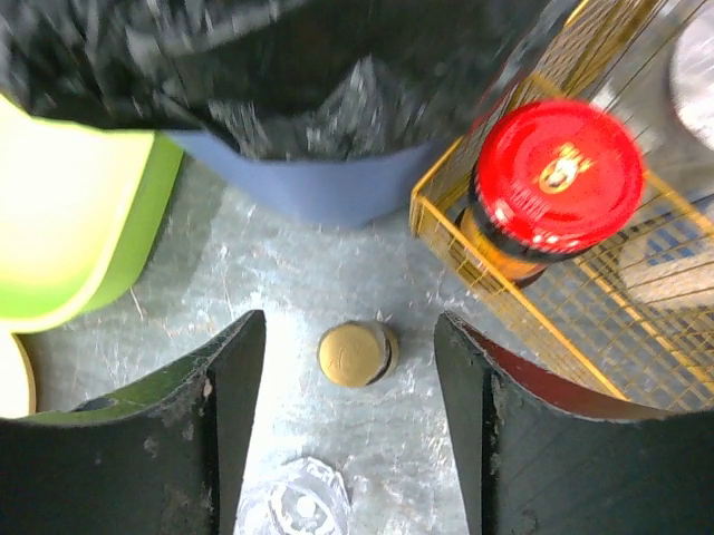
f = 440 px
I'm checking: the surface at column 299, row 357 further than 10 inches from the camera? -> Yes
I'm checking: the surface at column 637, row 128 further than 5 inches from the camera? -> Yes
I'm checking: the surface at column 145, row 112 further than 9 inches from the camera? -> No
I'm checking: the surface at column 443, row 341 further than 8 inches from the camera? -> No
